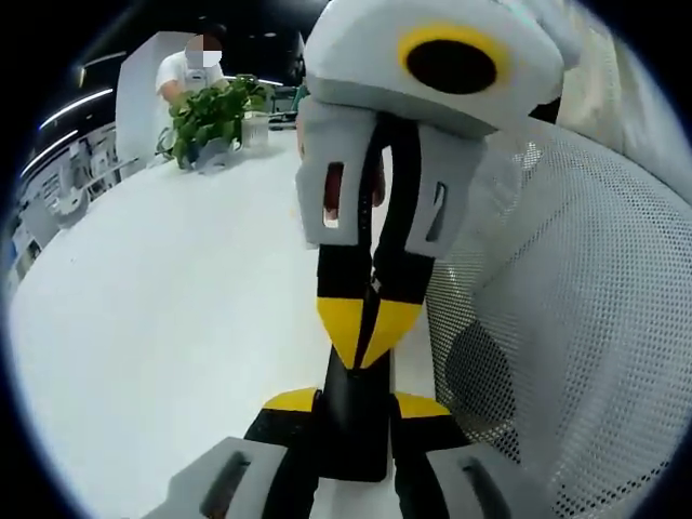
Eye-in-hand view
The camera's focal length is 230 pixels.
Which is closer: point x=482, y=130, point x=287, y=115? Point x=482, y=130
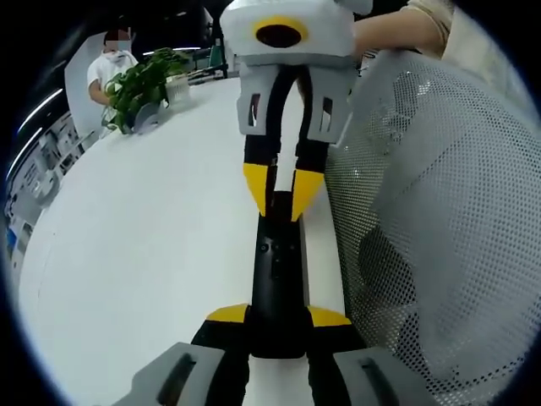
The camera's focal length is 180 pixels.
Which is closer: point x=221, y=112, point x=221, y=210? Point x=221, y=210
